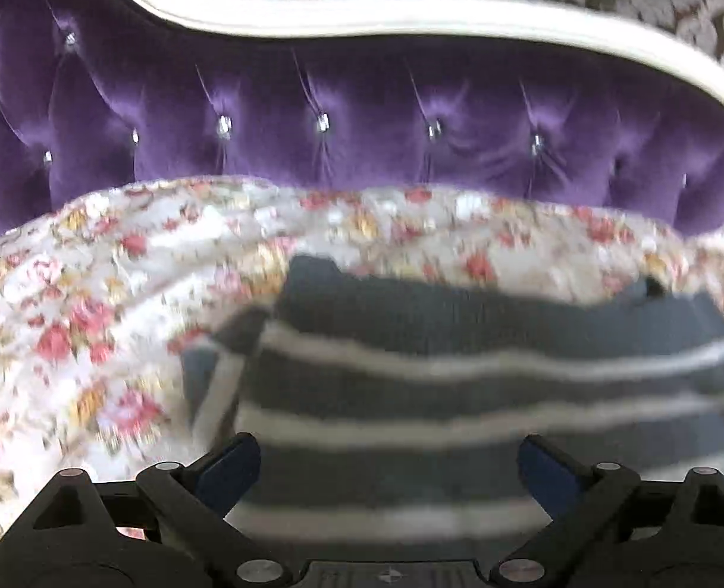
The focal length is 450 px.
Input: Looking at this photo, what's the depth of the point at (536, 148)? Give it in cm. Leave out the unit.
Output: 35.8
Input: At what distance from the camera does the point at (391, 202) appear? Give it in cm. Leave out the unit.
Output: 34.2
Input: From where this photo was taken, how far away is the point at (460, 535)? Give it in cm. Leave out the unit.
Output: 13.8
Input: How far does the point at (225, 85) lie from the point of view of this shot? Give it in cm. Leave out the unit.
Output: 34.9
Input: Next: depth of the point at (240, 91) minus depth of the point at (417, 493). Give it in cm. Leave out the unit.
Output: 20.2
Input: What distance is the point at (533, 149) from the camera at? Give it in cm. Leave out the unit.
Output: 35.9
